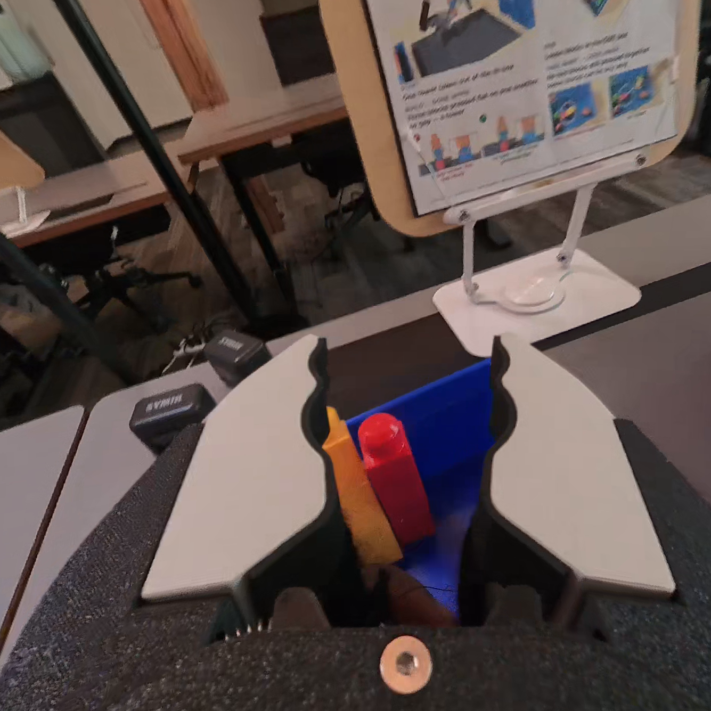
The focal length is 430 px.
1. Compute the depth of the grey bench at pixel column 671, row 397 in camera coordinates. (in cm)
About 37.0 cm.
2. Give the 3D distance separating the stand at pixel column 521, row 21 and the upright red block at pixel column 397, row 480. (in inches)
Somewhere around 15.5 in.
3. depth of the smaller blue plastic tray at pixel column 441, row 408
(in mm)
The smaller blue plastic tray at pixel column 441, row 408 sits about 345 mm away.
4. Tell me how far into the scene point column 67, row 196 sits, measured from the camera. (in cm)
172.9 cm, roughly.
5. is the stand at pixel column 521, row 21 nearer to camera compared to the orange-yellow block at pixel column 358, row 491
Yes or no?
no
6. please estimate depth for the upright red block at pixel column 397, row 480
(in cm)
Maybe 28.9 cm.
